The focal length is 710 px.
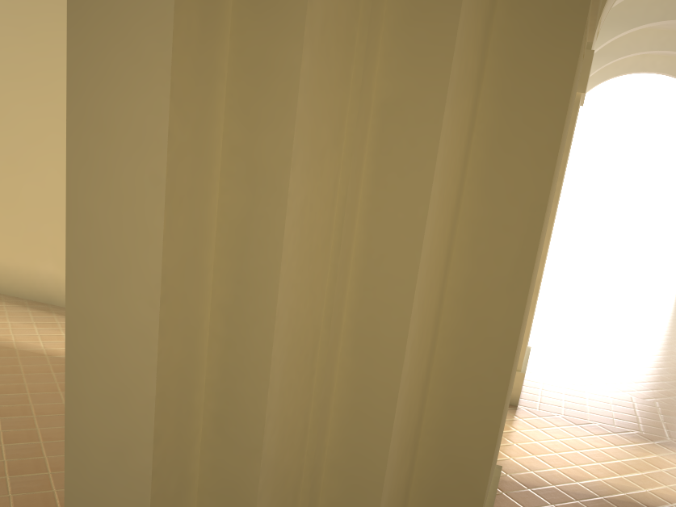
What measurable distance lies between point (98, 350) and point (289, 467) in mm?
1019

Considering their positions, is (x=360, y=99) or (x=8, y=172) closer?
(x=360, y=99)

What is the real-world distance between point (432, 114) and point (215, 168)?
39.9 inches

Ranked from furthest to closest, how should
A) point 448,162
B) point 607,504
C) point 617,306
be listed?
point 617,306, point 607,504, point 448,162

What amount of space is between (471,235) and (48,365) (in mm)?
5643

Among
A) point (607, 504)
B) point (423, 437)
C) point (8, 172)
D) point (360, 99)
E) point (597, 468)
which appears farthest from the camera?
point (8, 172)

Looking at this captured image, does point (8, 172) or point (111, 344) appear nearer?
point (111, 344)

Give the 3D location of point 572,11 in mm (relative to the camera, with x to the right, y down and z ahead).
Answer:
(1160, -1174, 3776)

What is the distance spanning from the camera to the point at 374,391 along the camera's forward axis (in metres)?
3.22

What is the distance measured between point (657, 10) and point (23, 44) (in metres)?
12.6

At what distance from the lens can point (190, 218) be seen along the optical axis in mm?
2347

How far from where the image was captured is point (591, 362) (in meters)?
11.0

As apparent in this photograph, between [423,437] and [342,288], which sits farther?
[423,437]

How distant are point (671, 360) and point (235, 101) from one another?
1145 cm

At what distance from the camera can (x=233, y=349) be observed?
256cm

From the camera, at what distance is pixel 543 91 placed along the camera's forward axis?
384 centimetres

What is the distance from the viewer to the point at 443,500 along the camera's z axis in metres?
4.20

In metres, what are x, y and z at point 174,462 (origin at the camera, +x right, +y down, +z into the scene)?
(-0.59, 0.74, 2.46)

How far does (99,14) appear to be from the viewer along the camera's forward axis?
7.19 feet

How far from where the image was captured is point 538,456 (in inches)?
272

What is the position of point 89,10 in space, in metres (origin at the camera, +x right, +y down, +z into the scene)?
(-0.72, -0.68, 2.20)

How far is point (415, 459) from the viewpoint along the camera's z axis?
417 cm

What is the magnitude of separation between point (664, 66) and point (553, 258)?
21.9 ft
